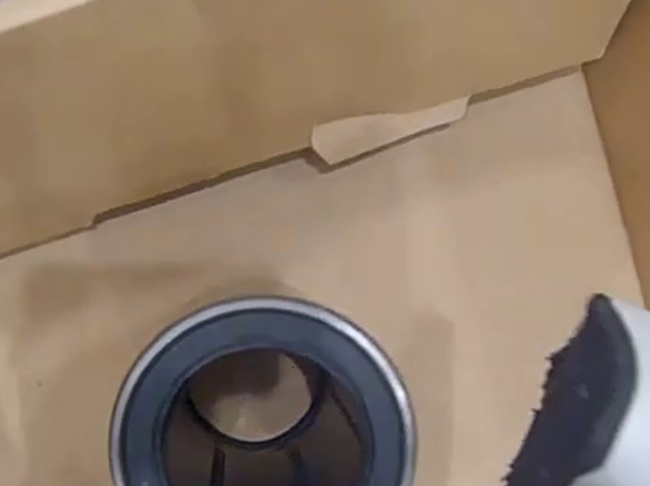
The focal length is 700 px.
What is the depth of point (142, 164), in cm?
15.9
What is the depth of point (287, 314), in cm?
11.3
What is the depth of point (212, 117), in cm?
14.9
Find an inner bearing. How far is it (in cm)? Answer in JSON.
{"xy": [261, 430], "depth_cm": 18.0}
